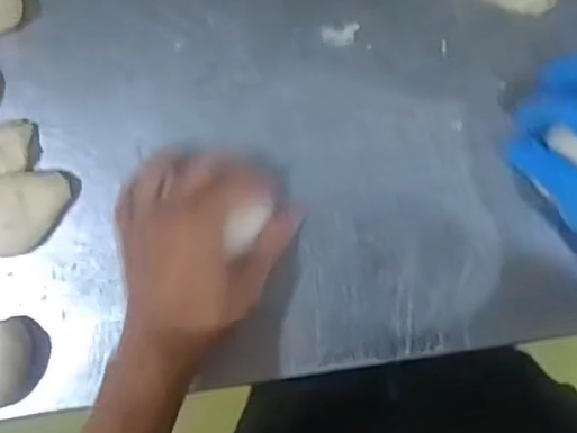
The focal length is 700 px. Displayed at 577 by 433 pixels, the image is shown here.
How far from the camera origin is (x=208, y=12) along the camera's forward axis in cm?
47.0

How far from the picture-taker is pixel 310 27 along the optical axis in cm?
46.3

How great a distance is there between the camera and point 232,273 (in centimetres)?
42.4

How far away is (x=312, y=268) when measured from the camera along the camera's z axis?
0.468 metres

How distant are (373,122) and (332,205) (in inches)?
2.40

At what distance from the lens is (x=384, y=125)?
0.464 meters

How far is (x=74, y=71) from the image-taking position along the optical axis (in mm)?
484

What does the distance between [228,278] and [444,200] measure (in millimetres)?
147

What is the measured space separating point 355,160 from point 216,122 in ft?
0.321

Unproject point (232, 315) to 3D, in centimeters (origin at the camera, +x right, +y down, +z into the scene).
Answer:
(-3.4, 5.8, 42.3)

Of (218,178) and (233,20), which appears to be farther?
(233,20)

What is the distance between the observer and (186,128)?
47.9 cm

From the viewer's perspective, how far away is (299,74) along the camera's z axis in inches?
18.39

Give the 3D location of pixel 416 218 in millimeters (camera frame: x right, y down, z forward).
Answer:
(81, 1, 461)

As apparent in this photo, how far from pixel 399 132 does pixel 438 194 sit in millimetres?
46

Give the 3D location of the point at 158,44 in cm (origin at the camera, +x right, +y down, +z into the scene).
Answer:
(-9.1, -12.0, 47.7)

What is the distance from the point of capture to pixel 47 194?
18.21 inches

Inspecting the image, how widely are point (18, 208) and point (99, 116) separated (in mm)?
85

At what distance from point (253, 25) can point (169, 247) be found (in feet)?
0.545

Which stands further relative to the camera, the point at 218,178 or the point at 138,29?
the point at 138,29
